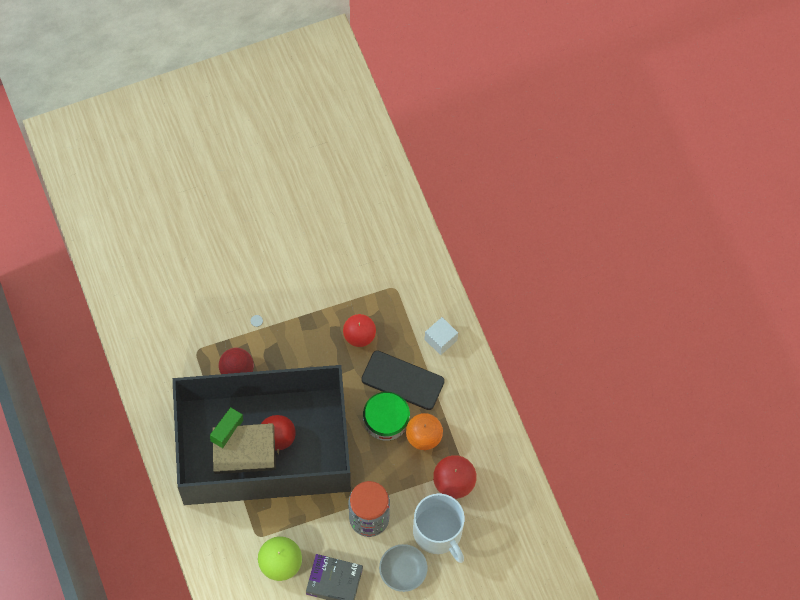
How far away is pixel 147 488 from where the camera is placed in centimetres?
406.7

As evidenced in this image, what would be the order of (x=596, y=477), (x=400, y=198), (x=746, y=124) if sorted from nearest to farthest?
(x=400, y=198), (x=596, y=477), (x=746, y=124)

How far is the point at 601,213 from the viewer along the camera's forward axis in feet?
14.191

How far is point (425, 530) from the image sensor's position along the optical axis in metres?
3.324

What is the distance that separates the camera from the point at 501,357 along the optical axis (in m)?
4.191

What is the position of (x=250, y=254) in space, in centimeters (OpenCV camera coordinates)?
(-28.2, -8.6, 351.8)

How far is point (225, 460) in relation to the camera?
328.7cm

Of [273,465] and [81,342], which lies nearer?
[273,465]

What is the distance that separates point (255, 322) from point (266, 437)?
0.266 metres

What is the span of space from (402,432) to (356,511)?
0.223m

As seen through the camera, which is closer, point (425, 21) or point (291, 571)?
point (291, 571)

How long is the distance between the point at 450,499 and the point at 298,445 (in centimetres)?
30.5

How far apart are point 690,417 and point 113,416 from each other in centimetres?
128.0

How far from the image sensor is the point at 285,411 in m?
3.402

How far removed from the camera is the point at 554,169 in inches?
171.85

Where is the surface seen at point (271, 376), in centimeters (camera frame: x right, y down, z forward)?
(-22.9, 13.6, 332.2)

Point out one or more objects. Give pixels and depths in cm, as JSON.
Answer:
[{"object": "box", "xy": [333, 579], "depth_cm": 326.3}, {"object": "block", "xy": [226, 427], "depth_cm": 328.2}]

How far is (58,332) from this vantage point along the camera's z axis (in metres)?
4.196
